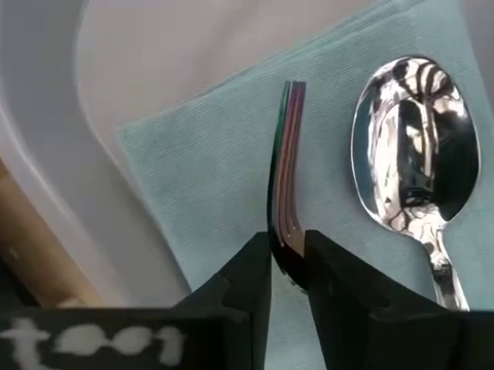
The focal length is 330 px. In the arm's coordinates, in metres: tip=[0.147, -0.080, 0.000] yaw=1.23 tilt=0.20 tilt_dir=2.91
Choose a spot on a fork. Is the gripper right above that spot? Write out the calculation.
Fork: at (286, 235)
Going straight down, the gripper lands at: (291, 246)
Error right in the picture ≈ -0.002 m
Error up in the picture ≈ 0.005 m
Picture right, in the arm's axes = (cos(yaw), sin(yaw)) = (cos(1.23), sin(1.23)) = (0.334, 0.942)
Picture up, in the arm's axes = (-sin(yaw), cos(yaw)) = (-0.942, 0.334)
Move = error right × picture right + error up × picture up = -0.002 × (0.334, 0.942) + 0.005 × (-0.942, 0.334) = (-0.005, 0.000) m
Goal = tip + move = (0.147, -0.080) + (-0.005, 0.000) = (0.142, -0.080) m
Length of the move = √((-0.005)² + 0.000²) = 0.005 m
Lined up (within 0.02 m)? 0.005 < 0.02, so yes
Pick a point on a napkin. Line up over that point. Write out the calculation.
Napkin: at (228, 185)
Going straight down, the gripper lands at: (291, 246)
Error right in the picture ≈ -0.022 m
Error up in the picture ≈ 0.019 m
Picture right, in the arm's axes = (cos(yaw), sin(yaw)) = (cos(1.23), sin(1.23)) = (0.334, 0.942)
Picture up, in the arm's axes = (-sin(yaw), cos(yaw)) = (-0.942, 0.334)
Move = error right × picture right + error up × picture up = -0.022 × (0.334, 0.942) + 0.019 × (-0.942, 0.334) = (-0.025, -0.014) m
Goal = tip + move = (0.147, -0.080) + (-0.025, -0.014) = (0.122, -0.094) m
Length of the move = √((-0.025)² + (-0.014)²) = 0.029 m
Lined up to begin with (within 0.02 m)? 0.029 ≥ 0.02, so no
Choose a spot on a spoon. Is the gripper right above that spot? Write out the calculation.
Spoon: at (415, 145)
Going straight down, the gripper lands at: (291, 246)
Error right in the picture ≈ 0.038 m
Error up in the picture ≈ 0.033 m
Picture right, in the arm's axes = (cos(yaw), sin(yaw)) = (cos(1.23), sin(1.23)) = (0.334, 0.942)
Picture up, in the arm's axes = (-sin(yaw), cos(yaw)) = (-0.942, 0.334)
Move = error right × picture right + error up × picture up = 0.038 × (0.334, 0.942) + 0.033 × (-0.942, 0.334) = (-0.018, 0.047) m
Goal = tip + move = (0.147, -0.080) + (-0.018, 0.047) = (0.129, -0.033) m
Length of the move = √((-0.018)² + 0.047²) = 0.050 m
Lined up (within 0.02 m)? 0.050 ≥ 0.02, so no
